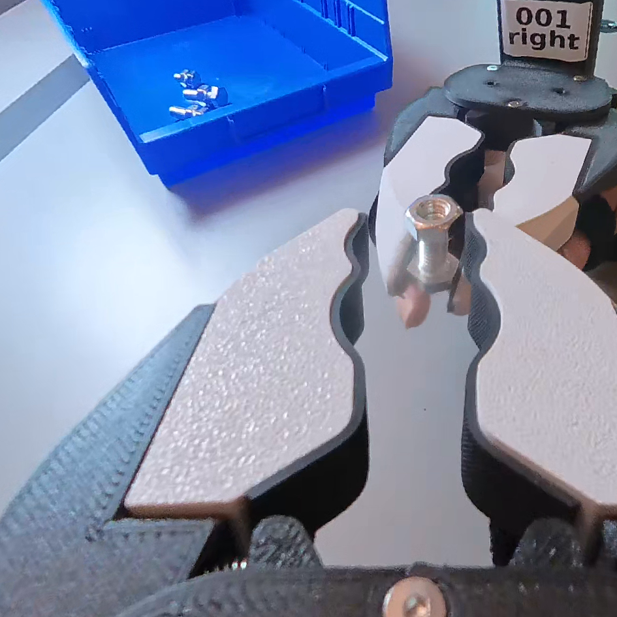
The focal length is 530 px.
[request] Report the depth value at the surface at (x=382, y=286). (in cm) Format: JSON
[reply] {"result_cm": 32.6}
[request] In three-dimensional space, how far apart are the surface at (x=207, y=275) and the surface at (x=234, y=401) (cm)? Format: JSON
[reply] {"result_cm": 28.0}
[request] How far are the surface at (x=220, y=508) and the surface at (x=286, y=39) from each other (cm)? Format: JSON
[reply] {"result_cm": 57.3}
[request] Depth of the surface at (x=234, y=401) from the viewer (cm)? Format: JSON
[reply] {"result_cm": 8.2}
